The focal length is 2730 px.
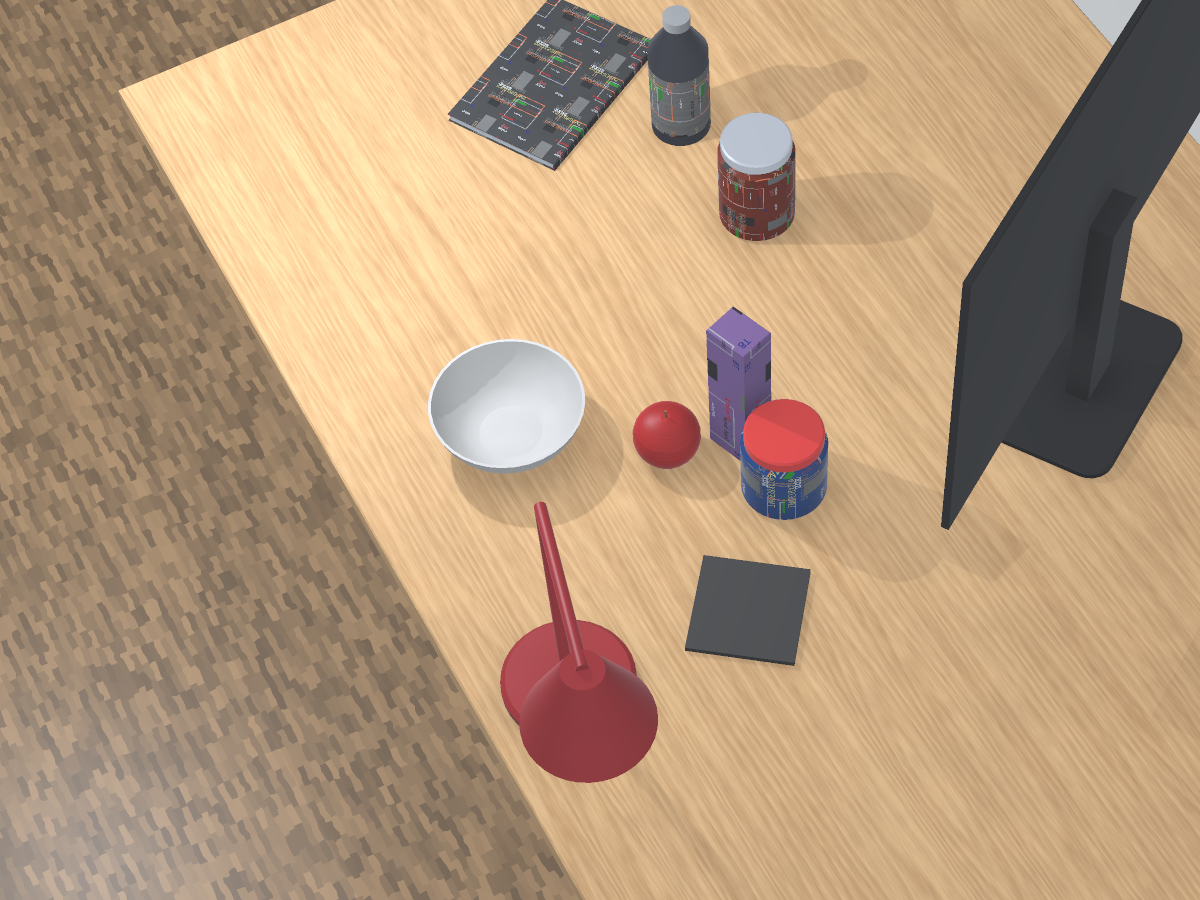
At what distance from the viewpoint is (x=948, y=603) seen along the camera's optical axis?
2695 millimetres

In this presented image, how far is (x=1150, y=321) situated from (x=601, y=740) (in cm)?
85.4

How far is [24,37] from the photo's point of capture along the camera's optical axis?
444.3 centimetres

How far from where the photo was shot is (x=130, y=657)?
377.3cm

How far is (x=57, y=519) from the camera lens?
153.89 inches

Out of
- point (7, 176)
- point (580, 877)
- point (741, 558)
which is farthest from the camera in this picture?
point (7, 176)

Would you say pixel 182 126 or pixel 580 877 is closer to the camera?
pixel 580 877

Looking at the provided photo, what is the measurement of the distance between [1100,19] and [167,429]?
1.451 meters

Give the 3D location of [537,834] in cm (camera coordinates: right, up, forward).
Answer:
(-8.2, -50.5, 358.7)

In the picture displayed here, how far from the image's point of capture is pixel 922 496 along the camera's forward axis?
2.767 meters

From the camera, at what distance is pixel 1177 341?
2.845m

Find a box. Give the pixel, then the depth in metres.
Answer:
[736, 375], 2.681 metres

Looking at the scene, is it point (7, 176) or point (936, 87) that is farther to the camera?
point (7, 176)

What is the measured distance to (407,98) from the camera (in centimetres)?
310.7

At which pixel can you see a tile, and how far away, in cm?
[748, 610], 269.6 cm

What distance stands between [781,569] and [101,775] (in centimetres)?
131.6

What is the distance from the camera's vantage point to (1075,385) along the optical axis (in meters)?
2.798

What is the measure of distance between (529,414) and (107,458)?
1.290 m

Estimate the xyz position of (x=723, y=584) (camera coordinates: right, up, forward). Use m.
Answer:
(0.123, -0.134, 2.714)
